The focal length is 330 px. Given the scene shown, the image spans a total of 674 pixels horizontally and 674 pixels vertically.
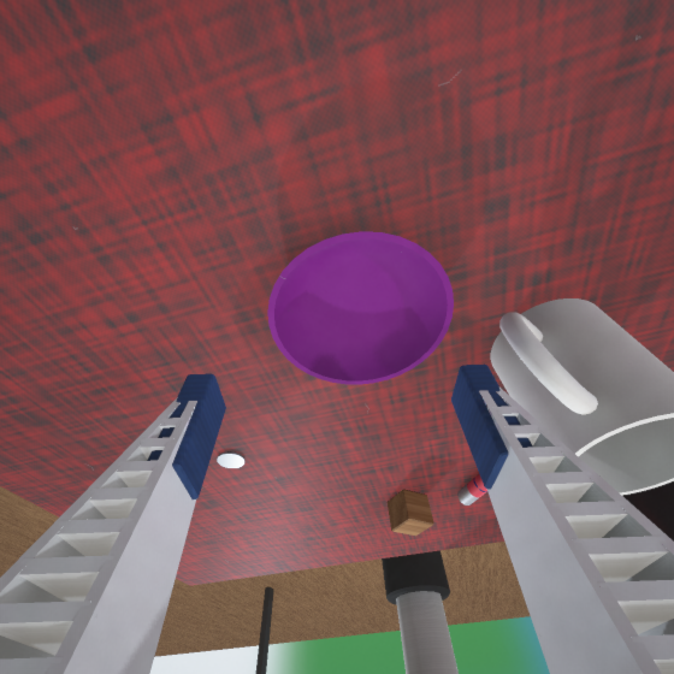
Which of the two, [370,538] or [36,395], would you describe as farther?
[370,538]

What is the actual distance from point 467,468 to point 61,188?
1.072ft

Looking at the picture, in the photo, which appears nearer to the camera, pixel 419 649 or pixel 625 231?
pixel 625 231

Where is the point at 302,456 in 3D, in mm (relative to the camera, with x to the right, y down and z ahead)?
(-28, 97, 270)

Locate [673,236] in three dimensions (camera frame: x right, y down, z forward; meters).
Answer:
(0.163, -0.049, 0.161)

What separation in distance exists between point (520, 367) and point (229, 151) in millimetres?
171

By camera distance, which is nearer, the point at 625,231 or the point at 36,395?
the point at 625,231

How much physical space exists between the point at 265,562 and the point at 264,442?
0.259m

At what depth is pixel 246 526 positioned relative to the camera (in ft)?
1.142

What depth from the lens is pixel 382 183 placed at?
0.141m

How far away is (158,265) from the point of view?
0.529ft

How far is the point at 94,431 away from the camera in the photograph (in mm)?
240

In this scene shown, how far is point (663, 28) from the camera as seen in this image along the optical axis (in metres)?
0.113

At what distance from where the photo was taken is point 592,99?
0.125 meters

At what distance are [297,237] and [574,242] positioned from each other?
0.439 feet

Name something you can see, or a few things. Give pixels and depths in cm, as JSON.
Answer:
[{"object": "bowl", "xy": [360, 308], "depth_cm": 17.6}, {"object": "mug", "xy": [612, 384], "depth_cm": 13.7}, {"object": "battery", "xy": [472, 491], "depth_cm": 29.3}, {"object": "block", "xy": [409, 513], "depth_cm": 29.2}, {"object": "coin", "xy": [230, 460], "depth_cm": 26.6}]

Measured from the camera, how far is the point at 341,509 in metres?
0.331

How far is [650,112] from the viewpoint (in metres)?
0.129
